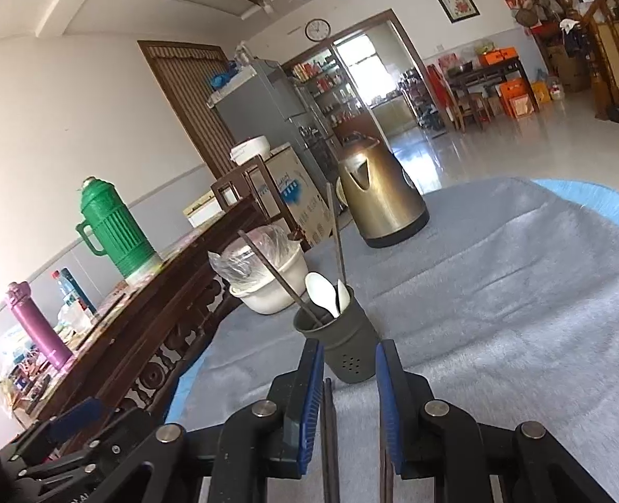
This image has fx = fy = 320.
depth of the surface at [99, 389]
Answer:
About 0.46 metres
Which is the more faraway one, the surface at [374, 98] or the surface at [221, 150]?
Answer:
The surface at [374, 98]
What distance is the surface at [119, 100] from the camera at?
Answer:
About 1.91 metres
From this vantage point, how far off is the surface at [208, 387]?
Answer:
About 0.54 metres
